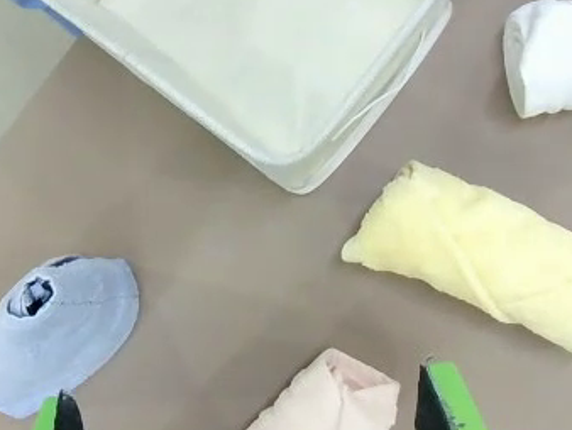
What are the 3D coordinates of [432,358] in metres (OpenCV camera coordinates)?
(0.123, 0.117, 0.491)

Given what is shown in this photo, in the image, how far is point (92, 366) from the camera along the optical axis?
0.500 metres

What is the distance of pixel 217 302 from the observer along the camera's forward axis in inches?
20.05

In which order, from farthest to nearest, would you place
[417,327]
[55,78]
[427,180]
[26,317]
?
1. [55,78]
2. [417,327]
3. [427,180]
4. [26,317]

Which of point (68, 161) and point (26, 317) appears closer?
point (26, 317)

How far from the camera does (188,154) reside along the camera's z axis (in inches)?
20.42

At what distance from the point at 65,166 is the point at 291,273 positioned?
0.225m

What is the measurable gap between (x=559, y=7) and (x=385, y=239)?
0.744 ft

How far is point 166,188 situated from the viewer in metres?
0.519

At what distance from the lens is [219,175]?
0.516m

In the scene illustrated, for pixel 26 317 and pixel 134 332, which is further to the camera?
pixel 134 332

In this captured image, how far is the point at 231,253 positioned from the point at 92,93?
0.193 metres

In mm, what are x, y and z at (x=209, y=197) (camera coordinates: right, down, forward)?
(-65, -15, 516)

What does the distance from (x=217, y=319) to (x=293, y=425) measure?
0.403 ft

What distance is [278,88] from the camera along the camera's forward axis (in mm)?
510

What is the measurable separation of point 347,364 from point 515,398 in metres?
0.153

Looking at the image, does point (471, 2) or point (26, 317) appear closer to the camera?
point (26, 317)

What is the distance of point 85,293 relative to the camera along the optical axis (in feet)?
1.234

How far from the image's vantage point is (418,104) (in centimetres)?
50.4

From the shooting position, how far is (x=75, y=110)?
1.740ft

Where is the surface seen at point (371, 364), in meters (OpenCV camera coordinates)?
(0.073, 0.123, 0.496)

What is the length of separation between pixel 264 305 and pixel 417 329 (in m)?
0.128

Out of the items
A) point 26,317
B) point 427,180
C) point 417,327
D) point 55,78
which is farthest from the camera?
point 55,78
